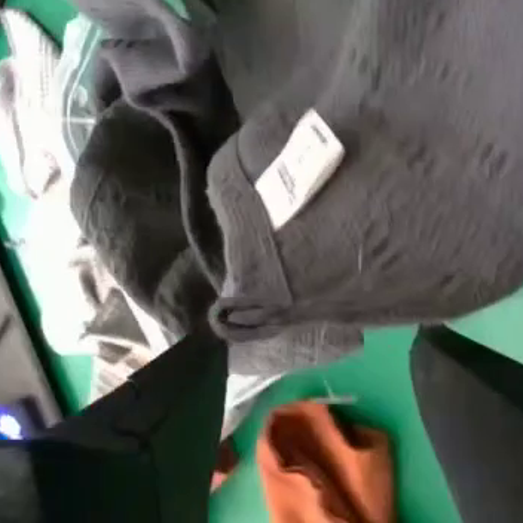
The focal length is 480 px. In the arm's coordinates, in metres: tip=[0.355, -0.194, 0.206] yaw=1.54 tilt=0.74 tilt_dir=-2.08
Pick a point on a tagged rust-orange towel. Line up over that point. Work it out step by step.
Tagged rust-orange towel: at (323, 456)
Where the gripper would land: (522, 285)
Error right in the picture ~ -0.124 m
Error up in the picture ~ -0.127 m
Picture right, in the arm's axes = (cos(yaw), sin(yaw)) = (cos(1.54), sin(1.54)) = (0.031, 1.000)
Picture up, in the arm's axes = (-sin(yaw), cos(yaw)) = (-1.000, 0.031)
Move = error right * picture right + error up * picture up = -0.124 * (0.031, 1.000) + (-0.127) * (-1.000, 0.031) = (0.123, -0.128) m
New position = tip + move = (0.355, -0.194) + (0.123, -0.128) = (0.478, -0.322) m
Length of the move = sqrt(0.123**2 + (-0.128)**2) = 0.178 m
Lined up to begin with (within 0.02 m)? 0.178 >= 0.02, so no
